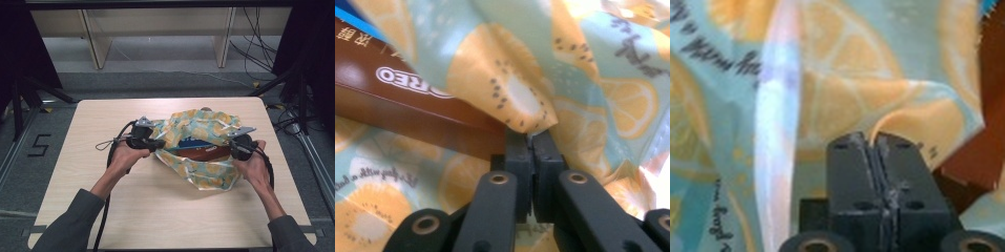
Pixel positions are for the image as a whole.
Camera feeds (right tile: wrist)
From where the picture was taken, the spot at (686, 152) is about 18.5 cm away.
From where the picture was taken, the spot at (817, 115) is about 12.2 cm away.
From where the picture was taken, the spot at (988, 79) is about 20.1 cm away.
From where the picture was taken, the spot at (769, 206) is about 10.0 cm away.
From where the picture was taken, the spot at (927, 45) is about 14.1 cm away.
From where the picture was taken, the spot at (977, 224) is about 18.8 cm away.
